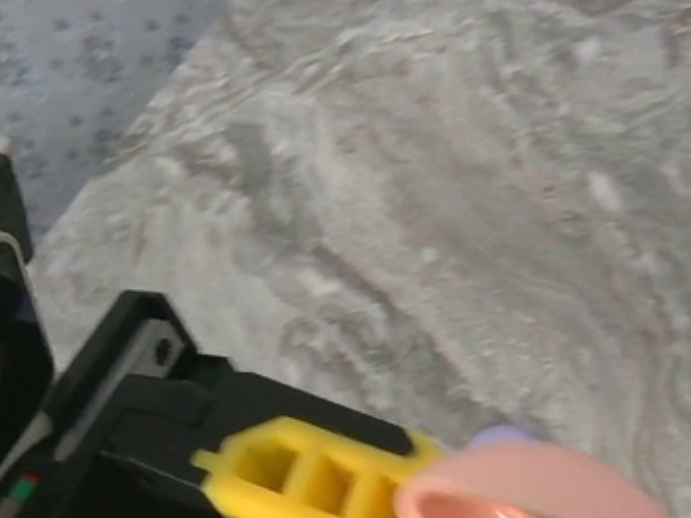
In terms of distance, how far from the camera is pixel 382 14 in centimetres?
62.0

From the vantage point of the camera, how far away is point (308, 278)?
1.738 feet

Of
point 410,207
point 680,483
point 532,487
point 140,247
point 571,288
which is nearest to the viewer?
point 532,487

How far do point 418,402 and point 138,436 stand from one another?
1.017 ft

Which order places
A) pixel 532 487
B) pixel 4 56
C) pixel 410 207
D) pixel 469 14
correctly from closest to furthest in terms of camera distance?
pixel 532 487 < pixel 410 207 < pixel 469 14 < pixel 4 56

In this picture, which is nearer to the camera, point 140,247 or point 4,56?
point 140,247

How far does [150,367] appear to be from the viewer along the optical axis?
0.544 ft

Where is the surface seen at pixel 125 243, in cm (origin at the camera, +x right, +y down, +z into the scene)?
(-17.9, -1.2, 64.6)

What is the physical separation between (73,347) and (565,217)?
15.49 inches

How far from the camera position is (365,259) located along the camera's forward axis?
1.685 ft

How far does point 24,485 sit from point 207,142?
0.53 metres

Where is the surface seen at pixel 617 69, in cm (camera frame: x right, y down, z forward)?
(17.2, -11.9, 48.4)

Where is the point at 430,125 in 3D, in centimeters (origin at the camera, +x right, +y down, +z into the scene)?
(5.9, -9.2, 54.1)

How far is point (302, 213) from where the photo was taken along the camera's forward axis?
56.3cm

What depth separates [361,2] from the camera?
2.102 ft

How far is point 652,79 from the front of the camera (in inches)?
18.39

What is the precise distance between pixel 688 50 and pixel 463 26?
0.17 m

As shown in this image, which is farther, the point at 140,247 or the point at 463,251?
the point at 140,247

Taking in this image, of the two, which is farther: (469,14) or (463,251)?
(469,14)

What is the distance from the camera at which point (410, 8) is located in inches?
23.92

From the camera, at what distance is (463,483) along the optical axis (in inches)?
4.21

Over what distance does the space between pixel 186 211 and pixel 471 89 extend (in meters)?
0.24

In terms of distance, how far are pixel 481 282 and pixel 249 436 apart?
0.33 metres
